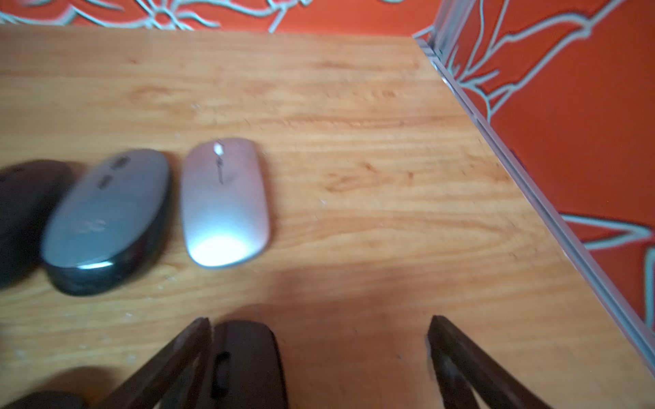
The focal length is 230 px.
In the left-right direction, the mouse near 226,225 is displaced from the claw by 2.5 in left.
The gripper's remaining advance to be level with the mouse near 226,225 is 2.5 in.
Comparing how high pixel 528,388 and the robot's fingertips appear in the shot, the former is lower.
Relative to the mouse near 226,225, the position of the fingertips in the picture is lower.
